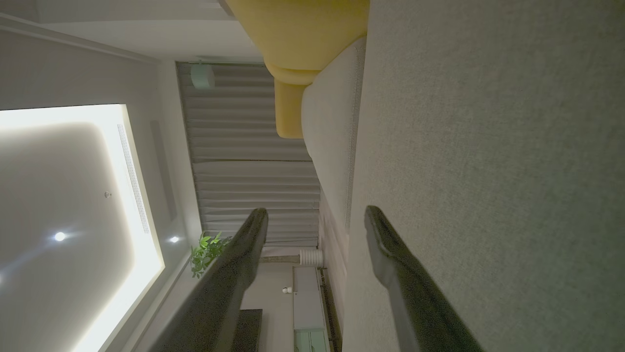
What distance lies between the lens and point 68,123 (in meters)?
2.04

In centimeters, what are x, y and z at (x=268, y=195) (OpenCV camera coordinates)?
(-75.8, 0.1, 417.1)

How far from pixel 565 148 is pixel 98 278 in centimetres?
336.5

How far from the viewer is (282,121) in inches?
112.27

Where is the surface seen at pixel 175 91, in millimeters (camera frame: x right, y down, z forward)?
(-1987, -1504, 3436)

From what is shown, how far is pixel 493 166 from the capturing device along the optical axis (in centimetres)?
13.3

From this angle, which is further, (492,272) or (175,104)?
(175,104)

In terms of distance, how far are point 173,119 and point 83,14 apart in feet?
7.06

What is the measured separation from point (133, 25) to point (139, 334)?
3.08 m

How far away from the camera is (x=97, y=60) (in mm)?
2357

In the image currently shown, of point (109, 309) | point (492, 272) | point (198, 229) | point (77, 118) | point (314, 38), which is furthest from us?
point (198, 229)

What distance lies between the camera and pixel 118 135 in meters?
2.65

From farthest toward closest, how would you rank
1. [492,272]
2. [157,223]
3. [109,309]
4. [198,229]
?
[198,229], [157,223], [109,309], [492,272]

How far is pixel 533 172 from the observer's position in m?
0.11

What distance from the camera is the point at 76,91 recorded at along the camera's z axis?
2.14 metres

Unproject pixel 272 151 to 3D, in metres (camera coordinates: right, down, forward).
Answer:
(-0.648, -0.714, 3.914)

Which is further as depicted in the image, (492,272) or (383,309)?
(383,309)

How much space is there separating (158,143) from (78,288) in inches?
84.74

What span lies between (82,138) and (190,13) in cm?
166.1

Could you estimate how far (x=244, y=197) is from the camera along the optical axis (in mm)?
4151

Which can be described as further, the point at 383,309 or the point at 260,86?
the point at 260,86

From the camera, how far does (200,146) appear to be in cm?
381.3

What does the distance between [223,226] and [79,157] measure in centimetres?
241.1
